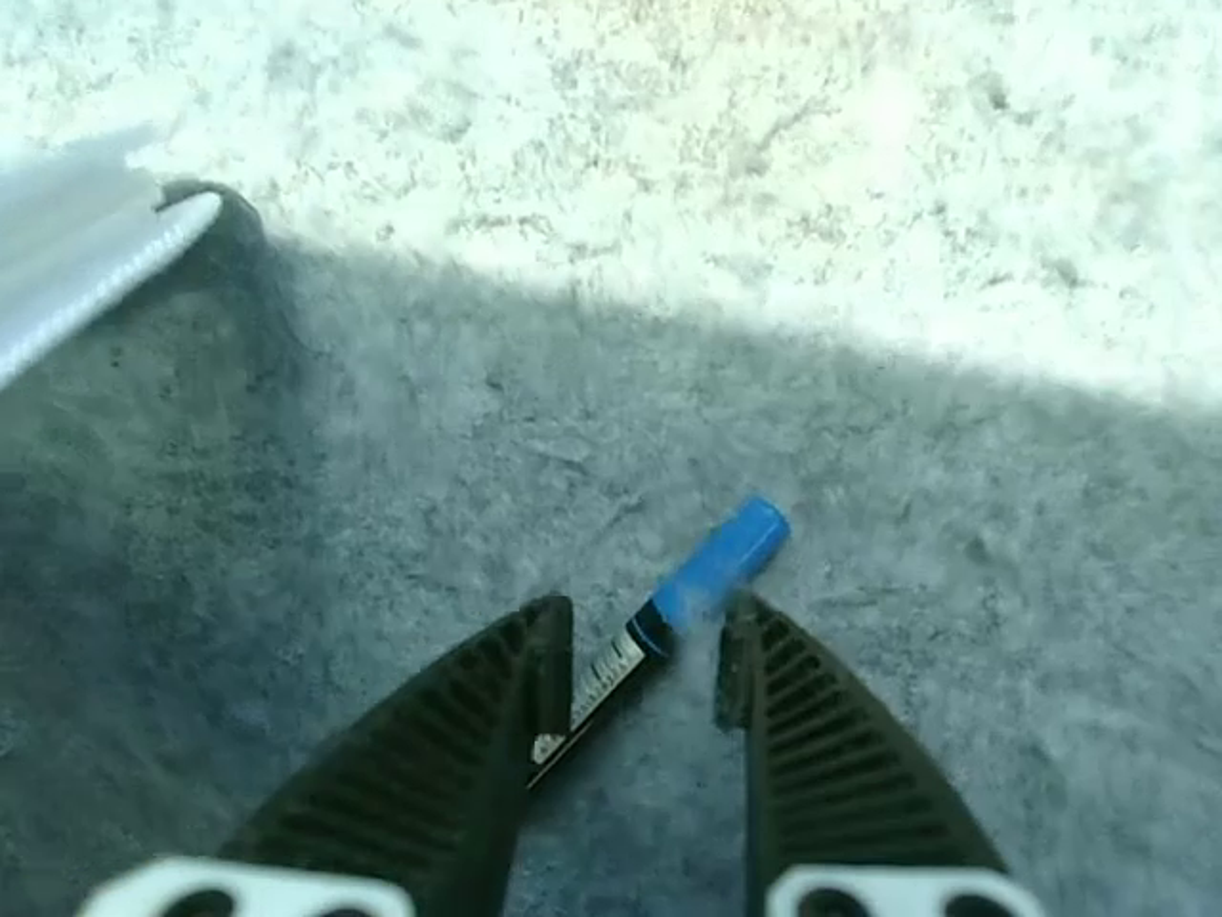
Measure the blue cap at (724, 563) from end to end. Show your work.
True size ≈ 2.7 cm
Endpoints: (667, 619), (780, 510)
Size in pixels = √((780 - 667)² + (619 - 510)²) = 157 px
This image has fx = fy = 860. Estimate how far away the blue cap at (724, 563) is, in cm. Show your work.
Depth = focal length × true size / size in pixels = 860 × 2.7 / 157 = 14.8 cm
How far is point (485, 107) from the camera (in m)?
0.158
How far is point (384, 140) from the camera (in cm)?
16.2
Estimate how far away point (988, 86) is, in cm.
14.4
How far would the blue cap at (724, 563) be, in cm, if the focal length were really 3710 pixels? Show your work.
Depth = focal length × true size / size in pixels = 3710 × 2.7 / 157 = 63.8 cm
